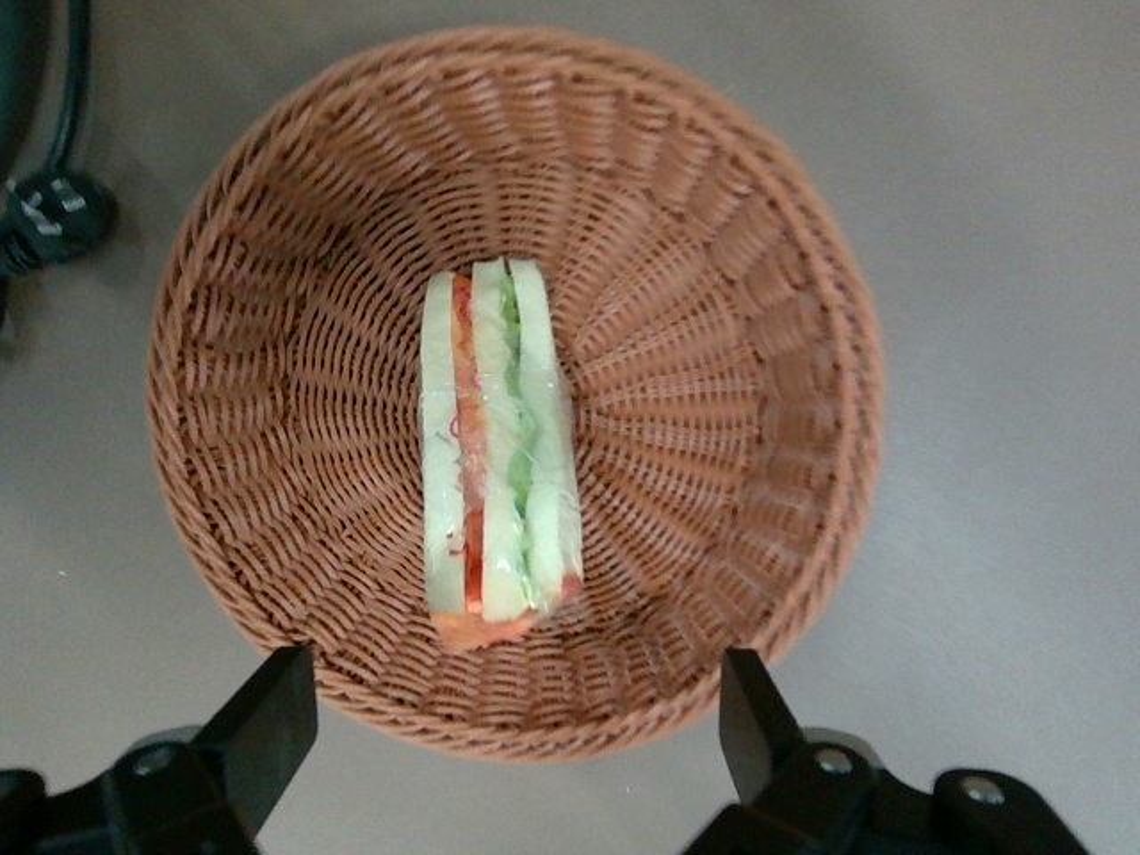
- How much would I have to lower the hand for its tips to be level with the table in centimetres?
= 16.9
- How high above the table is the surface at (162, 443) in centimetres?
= 5.0
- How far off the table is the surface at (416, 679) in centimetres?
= 3.9
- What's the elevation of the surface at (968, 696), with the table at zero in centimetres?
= 0.0
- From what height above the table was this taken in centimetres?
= 31.9
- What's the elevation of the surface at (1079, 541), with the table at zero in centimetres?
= 0.0
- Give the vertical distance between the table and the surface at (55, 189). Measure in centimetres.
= 2.3
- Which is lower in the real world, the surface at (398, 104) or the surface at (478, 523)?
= surface at (398, 104)
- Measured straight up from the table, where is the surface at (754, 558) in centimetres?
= 3.0
